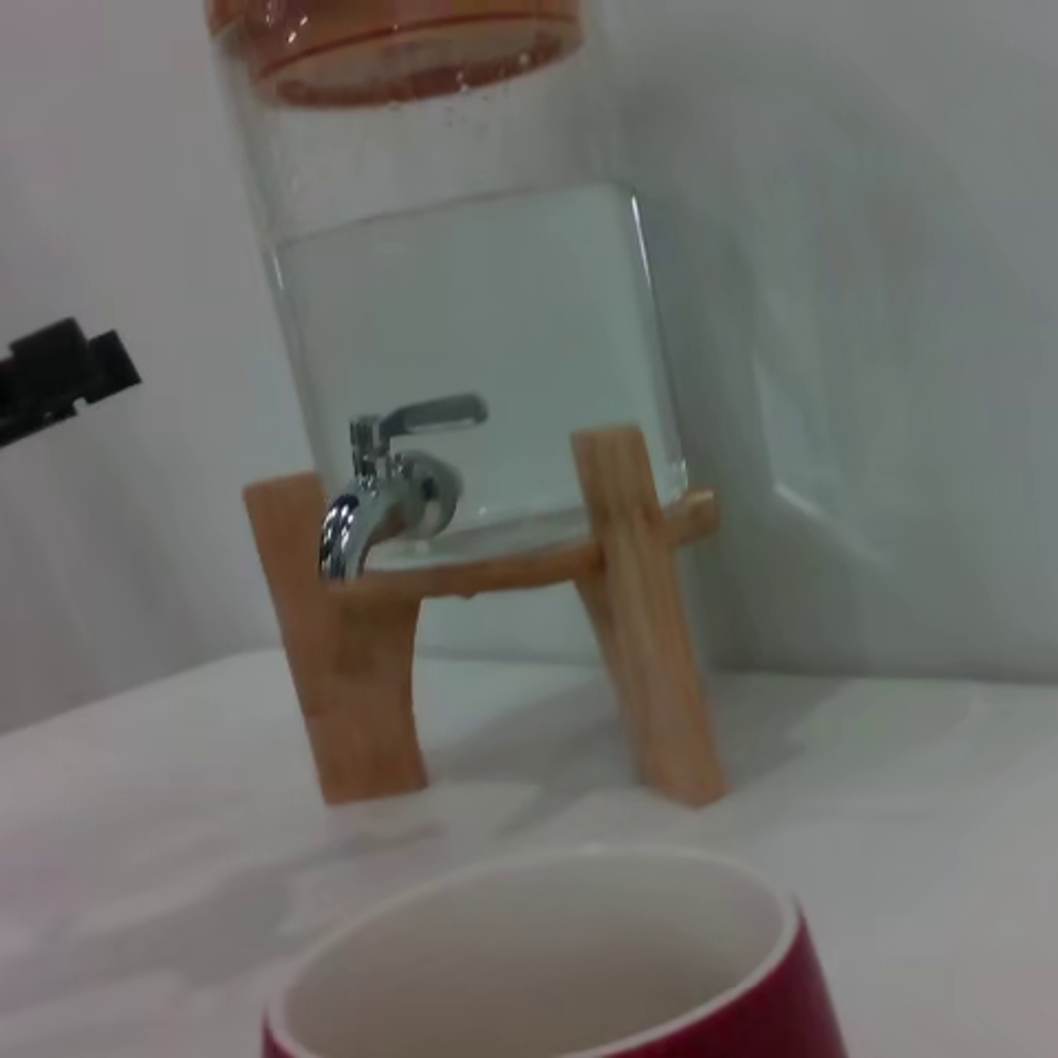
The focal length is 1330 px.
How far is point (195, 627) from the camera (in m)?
1.03
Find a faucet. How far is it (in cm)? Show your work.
Location: (389, 472)
Endpoints: (356, 474), (456, 501)
Span in pixels = sqrt((456 - 356)**2 + (501 - 474)**2) = 104 px
Real span ~ 4.0 cm
Distance from the camera = focal length * real span / span in pixels = 1330 * 4.0 / 104 = 51.2 cm
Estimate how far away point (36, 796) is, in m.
0.70
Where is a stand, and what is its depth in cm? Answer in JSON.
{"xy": [642, 642], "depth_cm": 49.3}
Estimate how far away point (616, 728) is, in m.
0.62
